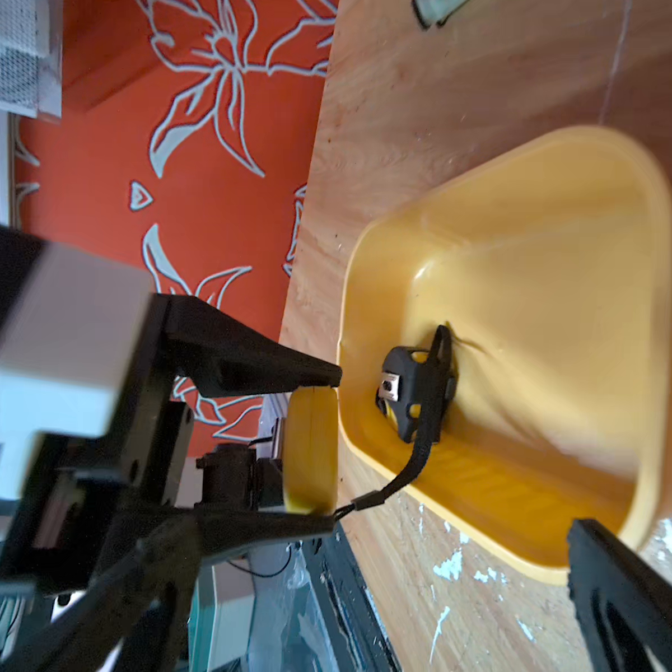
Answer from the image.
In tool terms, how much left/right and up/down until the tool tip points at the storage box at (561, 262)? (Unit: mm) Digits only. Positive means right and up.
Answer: (97, 23)
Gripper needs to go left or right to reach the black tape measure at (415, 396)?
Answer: right
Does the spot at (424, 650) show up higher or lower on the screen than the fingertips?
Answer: lower
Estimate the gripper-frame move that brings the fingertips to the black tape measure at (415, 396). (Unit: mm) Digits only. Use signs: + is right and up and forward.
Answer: (17, -72, 157)
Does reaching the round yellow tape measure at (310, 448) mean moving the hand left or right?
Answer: left
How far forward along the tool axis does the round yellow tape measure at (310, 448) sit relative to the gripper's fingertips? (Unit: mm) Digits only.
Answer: 60
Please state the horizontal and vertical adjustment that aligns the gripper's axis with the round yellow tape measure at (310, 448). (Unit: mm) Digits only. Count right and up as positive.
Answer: (-35, -27)
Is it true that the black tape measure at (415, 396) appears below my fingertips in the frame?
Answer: no
